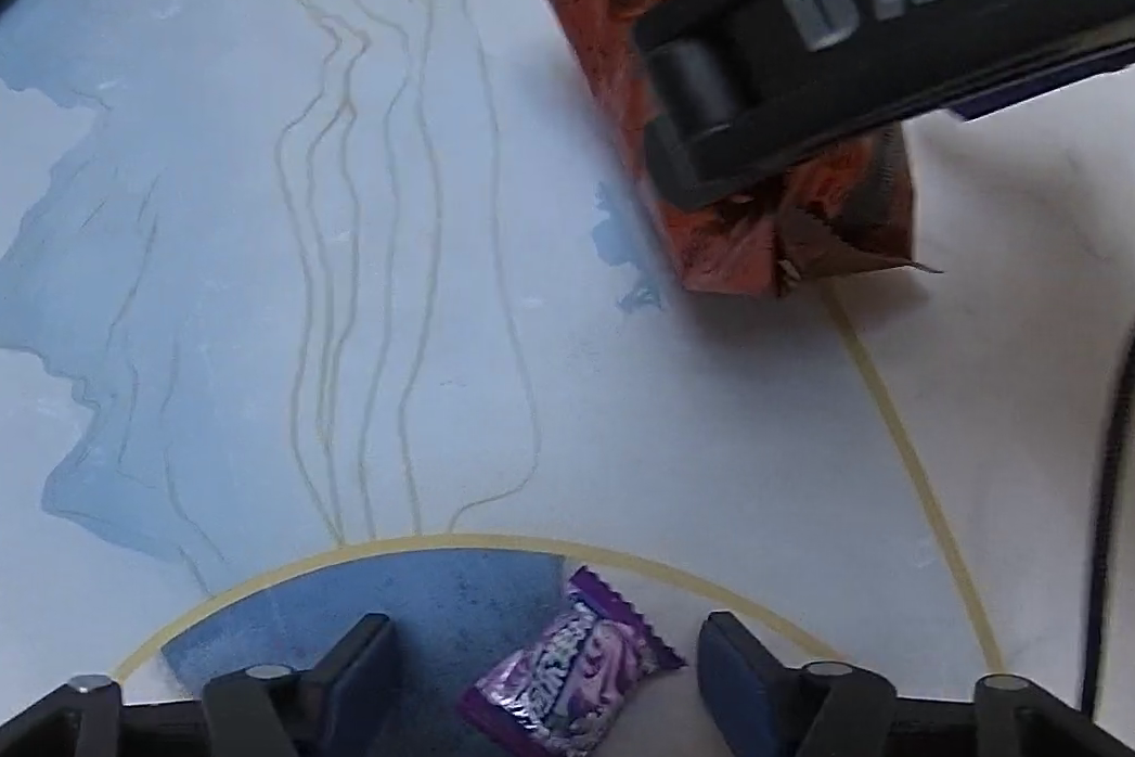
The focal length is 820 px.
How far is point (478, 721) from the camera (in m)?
0.161
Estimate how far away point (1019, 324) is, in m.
0.185
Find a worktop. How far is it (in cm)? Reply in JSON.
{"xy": [775, 453], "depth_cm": 17.7}
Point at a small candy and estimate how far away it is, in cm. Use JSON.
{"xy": [571, 697], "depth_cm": 15.5}
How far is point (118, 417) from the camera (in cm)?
18.3
